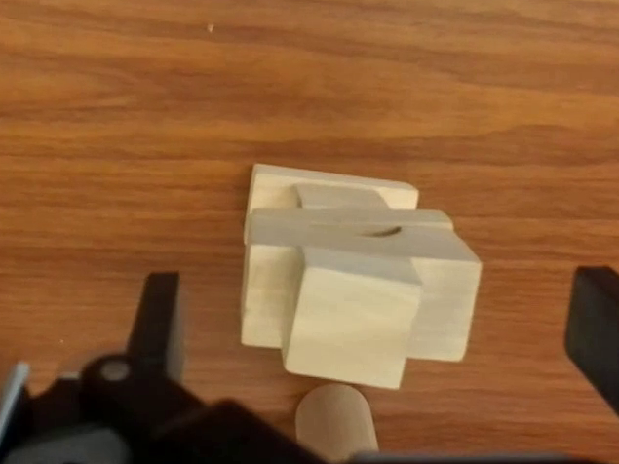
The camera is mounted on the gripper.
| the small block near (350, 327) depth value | 7.2 inches |
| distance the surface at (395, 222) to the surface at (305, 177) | 2.3 inches |
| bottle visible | N |
